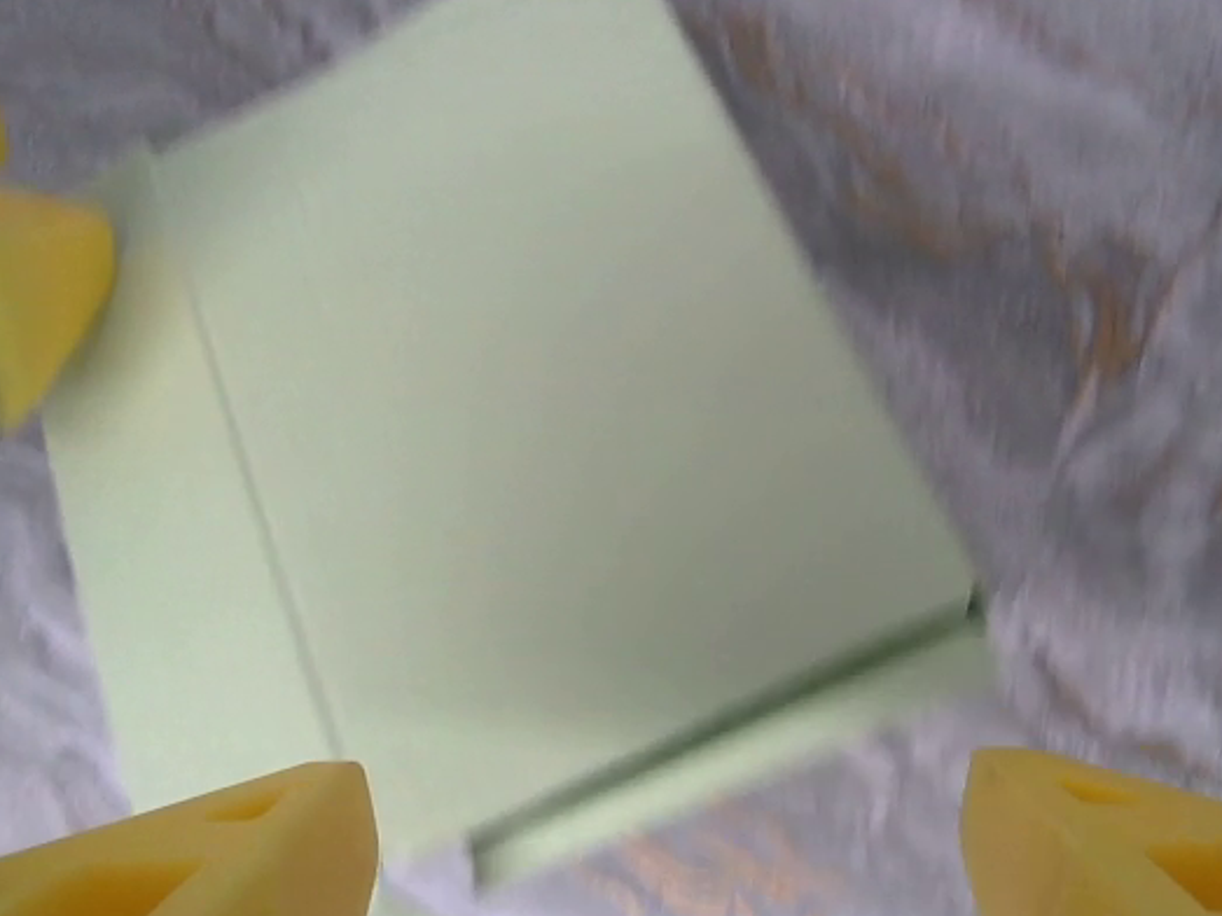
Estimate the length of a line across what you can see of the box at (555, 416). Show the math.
True size ≈ 13.9 cm
Opposite edges: (93, 652), (813, 285)
Size in the image = √((813 − 93)² + (652 − 285)²) = 808 px
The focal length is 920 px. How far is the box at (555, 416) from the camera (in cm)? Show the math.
Distance from the camera = focal length × true size / size in the image = 920 × 13.9 / 808 = 15.8 cm
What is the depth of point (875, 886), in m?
0.181
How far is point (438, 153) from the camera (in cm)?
16.7
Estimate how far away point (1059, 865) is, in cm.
7.4
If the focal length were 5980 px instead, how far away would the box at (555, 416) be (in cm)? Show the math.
Distance from the camera = focal length × true size / size in the image = 5980 × 13.9 / 808 = 102.9 cm
